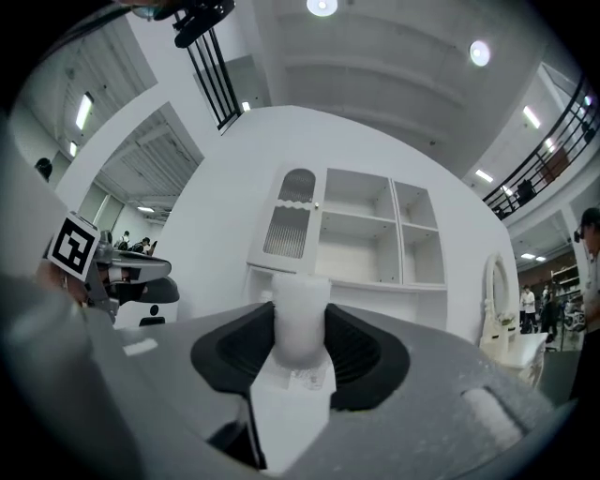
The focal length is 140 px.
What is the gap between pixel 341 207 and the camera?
3.033 feet

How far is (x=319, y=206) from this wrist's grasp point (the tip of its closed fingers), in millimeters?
589

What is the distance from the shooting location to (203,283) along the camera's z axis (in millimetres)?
805

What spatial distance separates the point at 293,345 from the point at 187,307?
3.507 ft

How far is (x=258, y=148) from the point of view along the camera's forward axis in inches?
49.90

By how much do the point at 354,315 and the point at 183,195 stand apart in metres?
1.645

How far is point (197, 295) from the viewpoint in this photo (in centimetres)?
77.5

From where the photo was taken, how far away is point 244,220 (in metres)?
0.955

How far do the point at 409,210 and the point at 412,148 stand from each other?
100.8 cm

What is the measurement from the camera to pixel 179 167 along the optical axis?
5.870 ft

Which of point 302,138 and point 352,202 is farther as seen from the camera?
point 302,138

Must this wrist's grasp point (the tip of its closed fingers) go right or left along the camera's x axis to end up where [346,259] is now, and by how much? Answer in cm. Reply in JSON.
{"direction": "right", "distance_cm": 28.1}

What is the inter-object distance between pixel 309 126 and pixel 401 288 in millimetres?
1759

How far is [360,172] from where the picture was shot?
746 mm

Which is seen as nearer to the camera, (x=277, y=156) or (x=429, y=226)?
(x=429, y=226)

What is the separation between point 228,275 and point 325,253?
24.35 inches

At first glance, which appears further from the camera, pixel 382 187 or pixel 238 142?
pixel 238 142

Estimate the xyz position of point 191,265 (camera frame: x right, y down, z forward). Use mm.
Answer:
(-769, 209, 856)

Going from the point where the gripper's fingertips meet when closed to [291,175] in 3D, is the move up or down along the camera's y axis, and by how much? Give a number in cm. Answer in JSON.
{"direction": "up", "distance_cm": 39.1}

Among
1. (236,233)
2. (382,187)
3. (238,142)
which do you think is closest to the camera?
(382,187)

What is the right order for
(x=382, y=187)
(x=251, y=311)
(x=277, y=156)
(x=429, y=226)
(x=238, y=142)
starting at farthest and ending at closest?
1. (x=238, y=142)
2. (x=277, y=156)
3. (x=382, y=187)
4. (x=429, y=226)
5. (x=251, y=311)

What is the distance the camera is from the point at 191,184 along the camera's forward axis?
1180mm

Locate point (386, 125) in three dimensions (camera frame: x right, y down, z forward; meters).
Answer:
(2.415, -3.094, 2.953)

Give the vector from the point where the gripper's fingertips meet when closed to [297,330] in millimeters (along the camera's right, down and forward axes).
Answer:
(5, 19, -9)

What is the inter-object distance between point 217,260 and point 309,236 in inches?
25.90

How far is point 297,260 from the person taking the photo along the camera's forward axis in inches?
22.39

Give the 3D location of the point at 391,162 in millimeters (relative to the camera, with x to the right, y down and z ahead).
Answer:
(855, -690, 1098)
